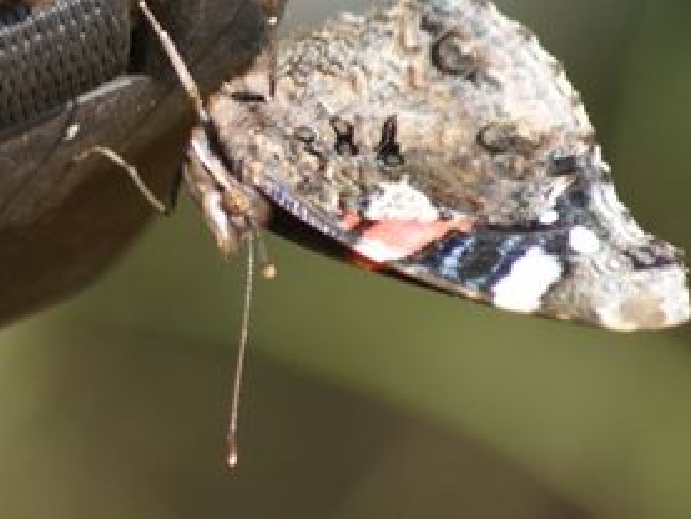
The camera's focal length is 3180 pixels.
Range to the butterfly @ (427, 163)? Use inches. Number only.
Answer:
7.4
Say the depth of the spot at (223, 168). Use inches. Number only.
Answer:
7.1
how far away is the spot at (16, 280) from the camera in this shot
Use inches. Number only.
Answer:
7.1
